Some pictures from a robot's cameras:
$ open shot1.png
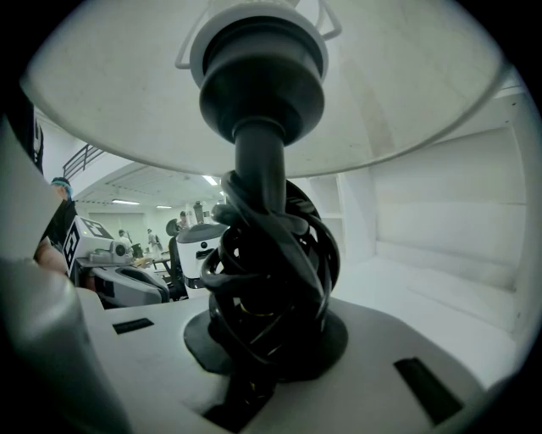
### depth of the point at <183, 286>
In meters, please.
approx. 1.078 metres

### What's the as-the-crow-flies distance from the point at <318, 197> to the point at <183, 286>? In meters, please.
approx. 1.511 metres

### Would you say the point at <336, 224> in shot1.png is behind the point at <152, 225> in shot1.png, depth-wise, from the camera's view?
no

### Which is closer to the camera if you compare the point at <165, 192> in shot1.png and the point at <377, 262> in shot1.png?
the point at <377, 262> in shot1.png

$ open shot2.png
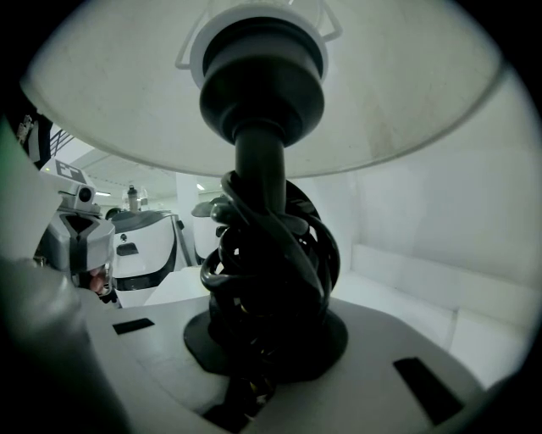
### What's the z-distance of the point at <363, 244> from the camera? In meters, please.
approx. 0.291 metres

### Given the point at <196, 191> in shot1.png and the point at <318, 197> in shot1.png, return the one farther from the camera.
the point at <196, 191> in shot1.png

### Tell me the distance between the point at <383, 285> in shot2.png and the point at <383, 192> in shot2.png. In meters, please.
approx. 0.214 metres

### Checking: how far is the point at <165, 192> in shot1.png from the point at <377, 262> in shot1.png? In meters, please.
approx. 4.520 metres

